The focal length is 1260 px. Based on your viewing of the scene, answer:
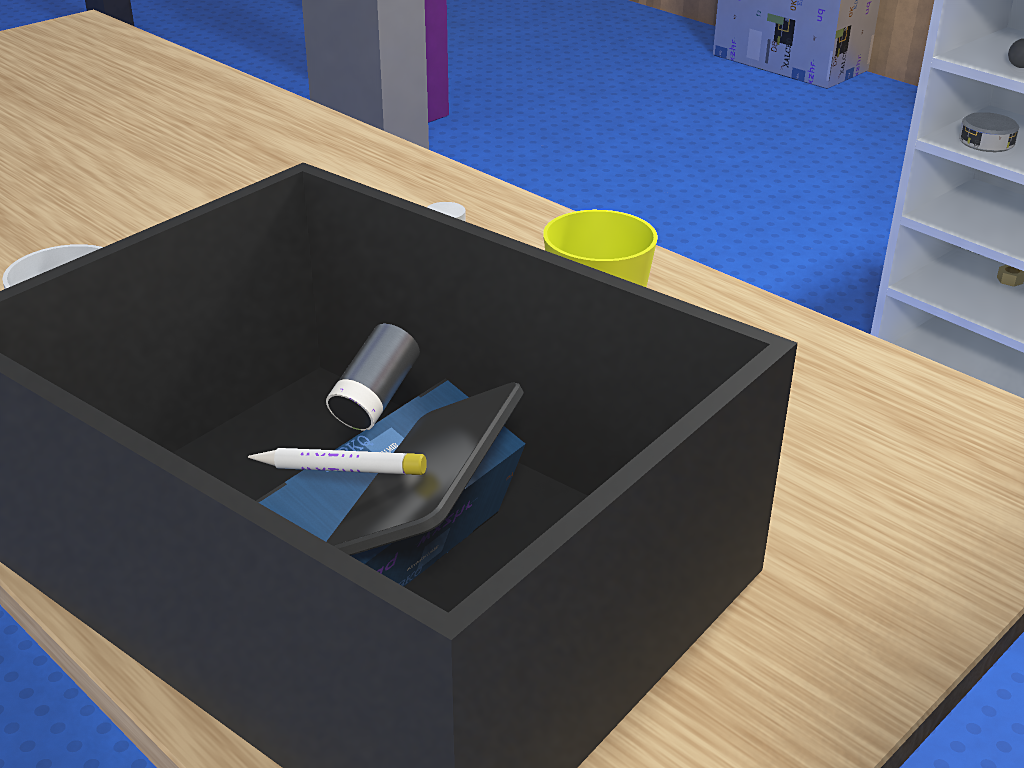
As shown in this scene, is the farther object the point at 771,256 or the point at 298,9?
the point at 298,9

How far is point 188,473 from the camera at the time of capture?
605 mm

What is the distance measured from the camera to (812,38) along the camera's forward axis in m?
3.313

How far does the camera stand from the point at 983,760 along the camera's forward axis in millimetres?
1474

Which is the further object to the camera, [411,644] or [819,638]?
[819,638]

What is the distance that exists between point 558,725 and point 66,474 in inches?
11.65

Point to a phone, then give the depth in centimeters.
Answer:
(444, 476), 66.4 centimeters

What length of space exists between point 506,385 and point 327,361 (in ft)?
0.892

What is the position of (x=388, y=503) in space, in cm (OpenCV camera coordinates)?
(-6.6, 6.4, 66.9)

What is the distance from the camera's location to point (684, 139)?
9.995 ft

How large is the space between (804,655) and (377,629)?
31.0cm

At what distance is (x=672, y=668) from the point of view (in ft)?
2.410

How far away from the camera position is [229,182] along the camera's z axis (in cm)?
130.0

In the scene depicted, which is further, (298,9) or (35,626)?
(298,9)

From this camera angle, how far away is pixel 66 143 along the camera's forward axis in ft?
4.535

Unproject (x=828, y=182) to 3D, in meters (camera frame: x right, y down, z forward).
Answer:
(0.715, -0.455, 2.842)

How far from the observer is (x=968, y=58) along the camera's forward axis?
190.8cm

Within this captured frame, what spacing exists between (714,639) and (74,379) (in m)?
0.434
